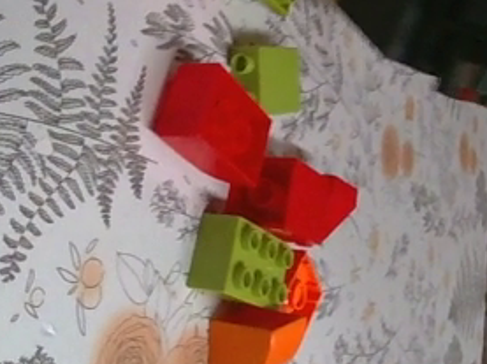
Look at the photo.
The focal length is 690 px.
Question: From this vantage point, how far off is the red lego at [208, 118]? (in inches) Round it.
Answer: Roughly 10 in from the viewpoint.

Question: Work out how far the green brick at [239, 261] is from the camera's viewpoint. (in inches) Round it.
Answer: About 11 in from the camera.

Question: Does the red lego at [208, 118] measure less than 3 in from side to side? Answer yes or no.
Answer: Yes

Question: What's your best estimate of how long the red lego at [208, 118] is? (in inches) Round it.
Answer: 2 in or so.

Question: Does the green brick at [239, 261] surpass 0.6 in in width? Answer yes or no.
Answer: Yes

